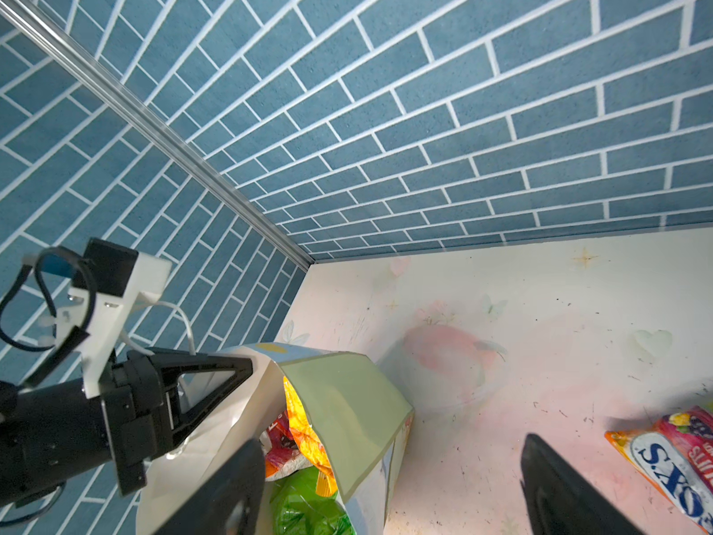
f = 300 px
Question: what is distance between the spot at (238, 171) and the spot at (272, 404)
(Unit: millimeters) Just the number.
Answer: 523

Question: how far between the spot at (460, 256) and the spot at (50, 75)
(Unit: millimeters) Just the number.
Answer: 757

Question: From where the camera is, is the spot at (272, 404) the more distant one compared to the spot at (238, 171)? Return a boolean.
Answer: false

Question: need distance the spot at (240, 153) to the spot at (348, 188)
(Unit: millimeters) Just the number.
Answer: 232

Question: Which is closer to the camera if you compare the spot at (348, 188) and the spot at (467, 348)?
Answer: spot at (467, 348)

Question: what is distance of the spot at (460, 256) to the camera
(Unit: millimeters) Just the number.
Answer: 555

